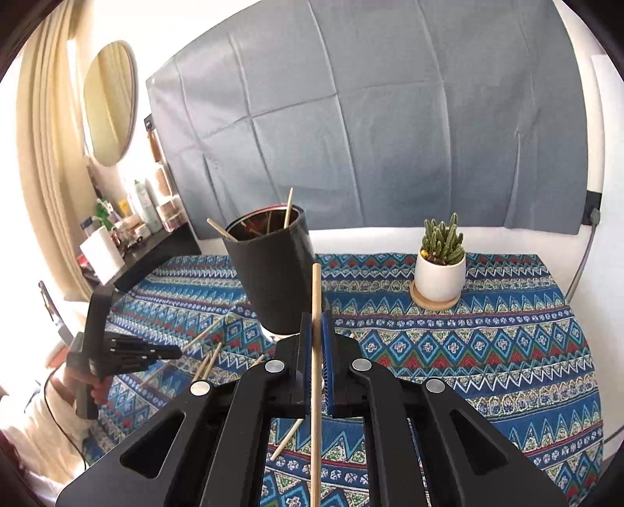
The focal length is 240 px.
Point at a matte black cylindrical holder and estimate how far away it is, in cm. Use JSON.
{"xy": [273, 263], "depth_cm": 26.3}
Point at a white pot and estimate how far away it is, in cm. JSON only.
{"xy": [440, 284], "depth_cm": 28.6}
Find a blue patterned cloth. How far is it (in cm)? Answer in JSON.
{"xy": [486, 337], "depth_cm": 23.8}
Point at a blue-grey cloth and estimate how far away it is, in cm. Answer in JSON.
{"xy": [395, 113], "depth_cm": 37.2}
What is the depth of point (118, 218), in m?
0.809
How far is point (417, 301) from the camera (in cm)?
32.3
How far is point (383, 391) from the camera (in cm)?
6.4
